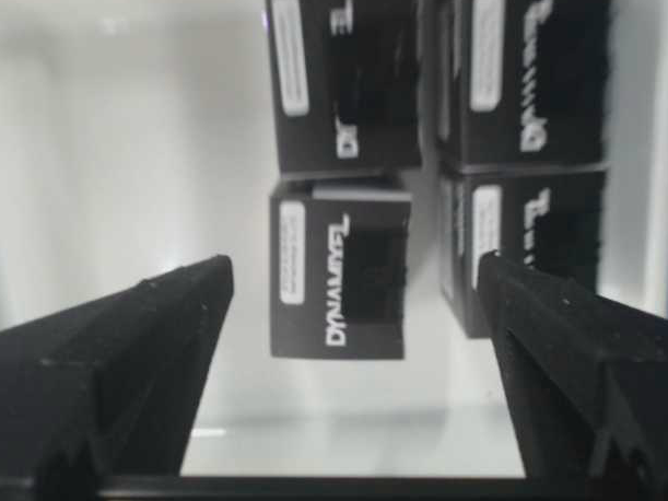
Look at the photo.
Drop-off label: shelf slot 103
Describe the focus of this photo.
Soft and somewhat blurry.
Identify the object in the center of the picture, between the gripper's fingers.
It is a black box with DYNAMIXEL printed on it.
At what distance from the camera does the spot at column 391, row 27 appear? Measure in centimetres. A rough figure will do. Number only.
22
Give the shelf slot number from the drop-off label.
The shelf slot number is 103.
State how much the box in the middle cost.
Can't tell from the photo.
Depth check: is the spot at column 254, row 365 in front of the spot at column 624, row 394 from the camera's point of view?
No
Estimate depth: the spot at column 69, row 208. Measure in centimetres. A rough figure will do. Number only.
29
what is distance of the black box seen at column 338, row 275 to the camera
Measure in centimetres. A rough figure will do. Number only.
24
